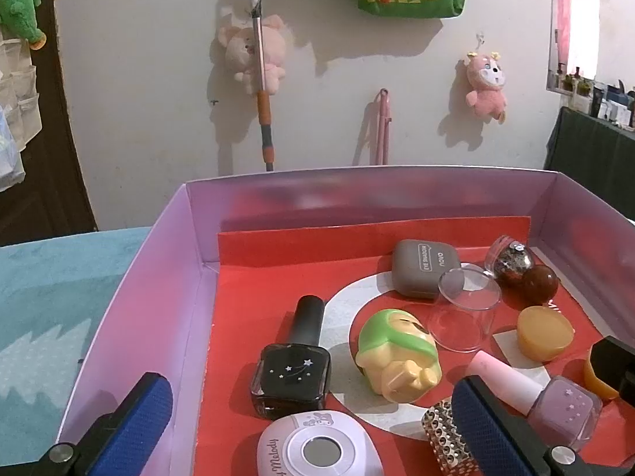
Edge to edge, the green figurine spans 0.04 metres.
As for the lilac box and the green figurine, the farther away is the lilac box.
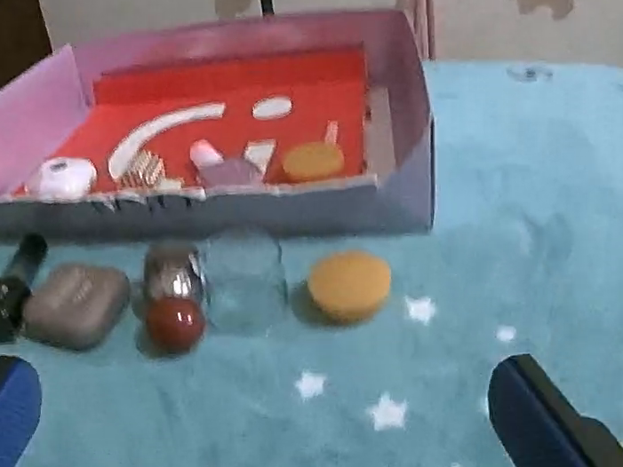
Edge to edge, the orange puff spans 0.04 metres.
